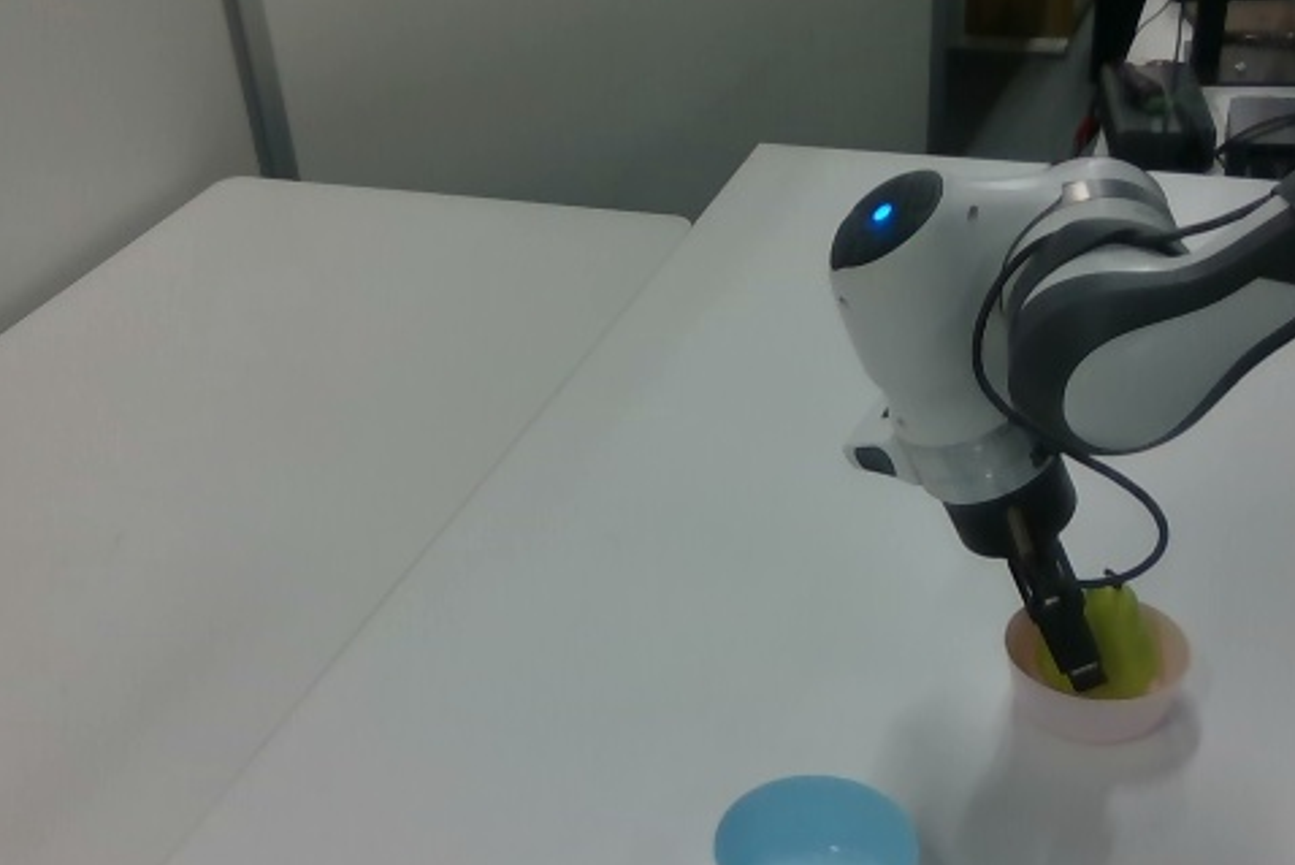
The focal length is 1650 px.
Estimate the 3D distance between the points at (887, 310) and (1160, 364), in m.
0.149
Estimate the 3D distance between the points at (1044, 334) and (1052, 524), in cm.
20.0
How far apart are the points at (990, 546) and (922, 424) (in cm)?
10.3
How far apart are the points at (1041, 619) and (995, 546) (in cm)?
5.0
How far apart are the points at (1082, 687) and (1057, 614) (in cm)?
8.3
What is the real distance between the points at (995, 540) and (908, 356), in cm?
14.9
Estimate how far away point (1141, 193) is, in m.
0.848
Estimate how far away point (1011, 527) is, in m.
0.960
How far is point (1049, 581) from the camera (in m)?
0.977
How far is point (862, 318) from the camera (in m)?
0.870
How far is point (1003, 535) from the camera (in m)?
0.964
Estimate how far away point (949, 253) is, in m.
0.845
